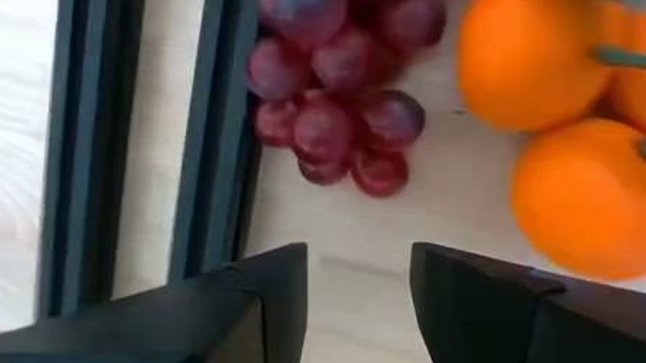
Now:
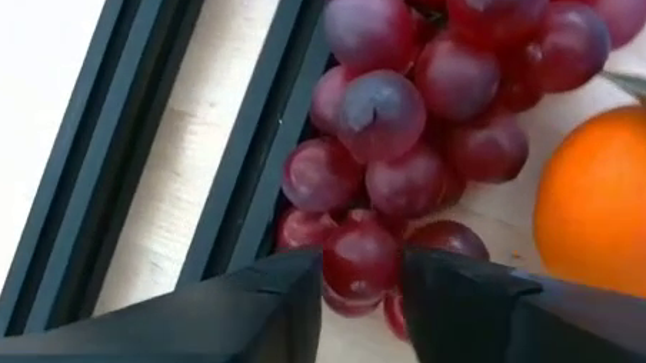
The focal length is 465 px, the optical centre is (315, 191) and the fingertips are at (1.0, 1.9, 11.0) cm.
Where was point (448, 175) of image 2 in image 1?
[382, 47]
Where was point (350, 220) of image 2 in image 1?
[307, 100]
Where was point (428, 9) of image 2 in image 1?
out of view
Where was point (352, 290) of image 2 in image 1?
[320, 162]
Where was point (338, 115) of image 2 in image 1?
[276, 11]
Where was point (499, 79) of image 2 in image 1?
out of view
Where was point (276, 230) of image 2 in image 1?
[251, 125]
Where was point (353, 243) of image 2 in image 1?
[313, 121]
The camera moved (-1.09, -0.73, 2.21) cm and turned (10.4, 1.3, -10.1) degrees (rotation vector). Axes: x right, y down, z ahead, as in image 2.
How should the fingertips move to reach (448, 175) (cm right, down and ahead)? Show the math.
Same point in image 1: (382, 47)
Lens distortion: small
With the camera's turn undone = (382, 47) rotated by (-10.4, -1.3, 10.1) degrees = (385, 148)
Disparity in x = 385 - 448 = -63 px
Pixels from centre = 385 - 315 = 70 px
Depth = (focal length × move right - pixels from centre × move ahead) / disparity = (465 × (-1.09) - 70 × 2.21) / (-63) = (-506.85 - 154.7) / (-63) = -661.55 / (-63) = 10.5 cm
Right of the camera = (x - centre x) × depth / focal length = (448 - 315) × 10.5 / 465 = 3.0 cm
Down from the camera = (y - centre y) × depth / focal length = (175 - 191) × 10.5 / 465 = -0.4 cm
From the fingertips = (right, down, depth) - fingertips = (3.0, -0.4, 10.5) - (1.0, 1.9, 11.0) = (2.0, -2.3, -0.5) cm
Between the fingers? no
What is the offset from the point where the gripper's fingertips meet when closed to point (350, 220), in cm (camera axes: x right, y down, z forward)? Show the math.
Same point in image 1: (307, 100)
Lens distortion: small
With the camera's turn undone = (307, 100) rotated by (-10.4, -1.3, 10.1) degrees = (305, 184)
Disparity in x = 305 - 350 = -45 px
Pixels from centre = 305 - 315 = -10 px
Depth = (focal length × move right - pixels from centre × move ahead) / disparity = (465 × (-1.09) - (-10) × 2.21) / (-45) = (-506.85 - (-22.1)) / (-45) = -484.75 / (-45) = 10.8 cm
Right of the camera = (x - centre x) × depth / focal length = (350 - 315) × 10.8 / 465 = 0.8 cm
Down from the camera = (y - centre y) × depth / focal length = (220 - 191) × 10.8 / 465 = 0.7 cm
From the fingertips = (right, down, depth) - fingertips = (0.8, 0.7, 10.8) - (1.0, 1.9, 11.0) = (-0.2, -1.2, -0.2) cm
Between the fingers? maybe
